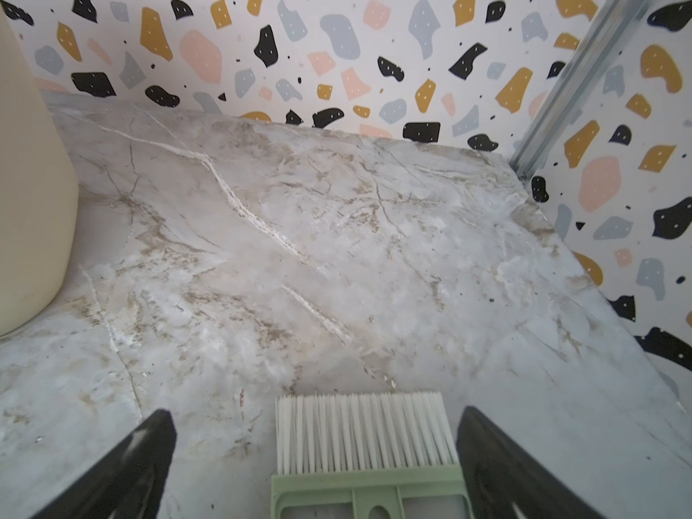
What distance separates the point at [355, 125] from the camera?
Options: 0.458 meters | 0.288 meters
0.458 meters
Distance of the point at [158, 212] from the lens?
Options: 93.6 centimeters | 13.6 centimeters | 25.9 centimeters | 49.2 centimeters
25.9 centimeters
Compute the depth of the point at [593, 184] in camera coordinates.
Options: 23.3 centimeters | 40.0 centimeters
40.0 centimeters
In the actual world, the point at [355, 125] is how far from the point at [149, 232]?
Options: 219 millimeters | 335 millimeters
335 millimeters
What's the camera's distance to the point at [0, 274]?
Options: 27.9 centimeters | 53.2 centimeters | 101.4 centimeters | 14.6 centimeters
14.6 centimeters
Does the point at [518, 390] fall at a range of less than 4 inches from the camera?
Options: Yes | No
No
